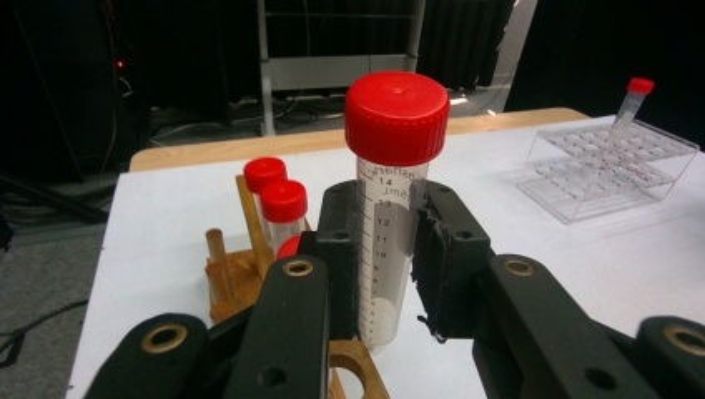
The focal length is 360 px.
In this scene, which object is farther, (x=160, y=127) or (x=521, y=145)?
(x=160, y=127)

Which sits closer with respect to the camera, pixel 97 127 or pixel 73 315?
pixel 73 315

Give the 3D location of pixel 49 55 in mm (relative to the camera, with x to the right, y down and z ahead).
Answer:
(-896, -427, 1058)

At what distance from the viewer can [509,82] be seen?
277.7 cm

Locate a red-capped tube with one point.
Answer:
(391, 200)

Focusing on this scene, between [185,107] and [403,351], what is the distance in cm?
183.9

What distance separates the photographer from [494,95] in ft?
8.634

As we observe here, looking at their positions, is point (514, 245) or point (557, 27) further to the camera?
point (557, 27)

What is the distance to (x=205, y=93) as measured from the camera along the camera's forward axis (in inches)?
64.77

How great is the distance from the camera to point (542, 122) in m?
0.667

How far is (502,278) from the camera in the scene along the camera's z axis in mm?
68

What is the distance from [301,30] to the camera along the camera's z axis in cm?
186.2

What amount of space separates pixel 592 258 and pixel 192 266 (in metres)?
0.360

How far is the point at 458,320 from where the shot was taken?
7.8 centimetres

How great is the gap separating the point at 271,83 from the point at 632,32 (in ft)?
4.573

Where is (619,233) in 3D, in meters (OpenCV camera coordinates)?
(0.277, 0.034, 0.372)

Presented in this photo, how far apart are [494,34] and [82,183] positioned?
2.508 metres

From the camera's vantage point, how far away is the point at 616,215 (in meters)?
0.399
